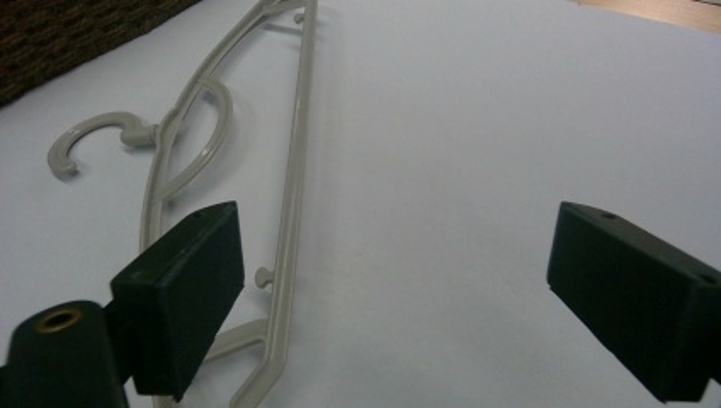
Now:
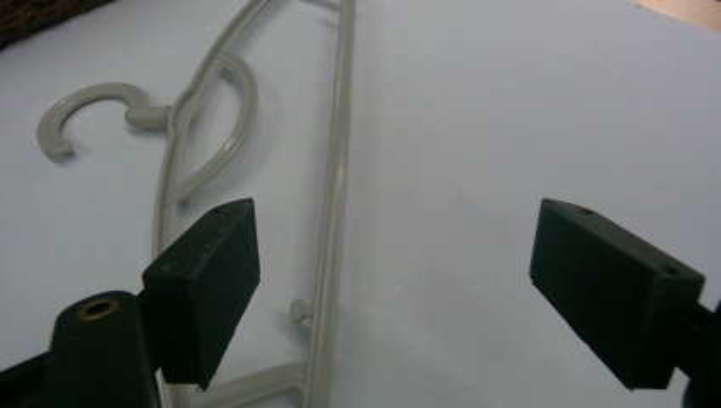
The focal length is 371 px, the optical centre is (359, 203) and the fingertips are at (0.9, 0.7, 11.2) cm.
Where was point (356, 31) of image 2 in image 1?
[316, 50]
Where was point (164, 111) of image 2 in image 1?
[152, 129]
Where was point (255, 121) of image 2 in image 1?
[230, 130]
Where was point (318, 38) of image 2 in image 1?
[289, 60]
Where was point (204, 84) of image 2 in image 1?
[188, 105]
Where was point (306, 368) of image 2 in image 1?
[268, 324]
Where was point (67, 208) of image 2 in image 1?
[71, 216]
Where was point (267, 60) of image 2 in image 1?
[244, 82]
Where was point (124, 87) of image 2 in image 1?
[122, 115]
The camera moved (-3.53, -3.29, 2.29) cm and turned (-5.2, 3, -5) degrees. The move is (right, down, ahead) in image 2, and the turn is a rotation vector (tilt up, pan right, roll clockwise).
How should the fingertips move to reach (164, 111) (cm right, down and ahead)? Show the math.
Match in image 1: (152, 129)
Lens distortion: small
Corrected for the turn = (152, 129) rotated by (5.2, -3, 5) degrees = (129, 70)
Shift in y = 70 - 111 = -41 px
Pixels from centre = 70 - 203 = -133 px
Depth = (focal length · move down - pixels from centre · move ahead) / shift = (371 · (-3.29) - (-133) · 2.29) / (-41) = (-1220.59 - (-304.57)) / (-41) = -916.02 / (-41) = 22.3 cm
Right of the camera ≈ -11.9 cm
Down from the camera ≈ -5.6 cm
Offset = (right, down, depth) - fingertips = (-11.9, -5.6, 22.3) - (0.9, 0.7, 11.2) = (-12.8, -6.3, 11.1) cm
Between the fingers? no
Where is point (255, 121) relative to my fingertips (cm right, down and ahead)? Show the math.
Match in image 1: (230, 130)
Lens distortion: small
Corrected for the turn = (230, 130) rotated by (5.2, -3, 5) degrees = (213, 80)
Shift in x = 213 - 255 = -42 px
Pixels from centre = 213 - 359 = -146 px
Depth = (focal length · move right - pixels from centre · move ahead) / shift = (371 · (-3.53) - (-146) · 2.29) / (-42) = (-1309.63 - (-334.34)) / (-42) = -975.29 / (-42) = 23.2 cm
Right of the camera = (x - centre x) · depth / focal length = (255 - 359) · 23.2 / 371 = -6.5 cm
Down from the camera = (y - centre y) · depth / focal length = (121 - 203) · 23.2 / 371 = -5.1 cm
Offset = (right, down, depth) - fingertips = (-6.5, -5.1, 23.2) - (0.9, 0.7, 11.2) = (-7.4, -5.8, 12.0) cm
Between the fingers? no
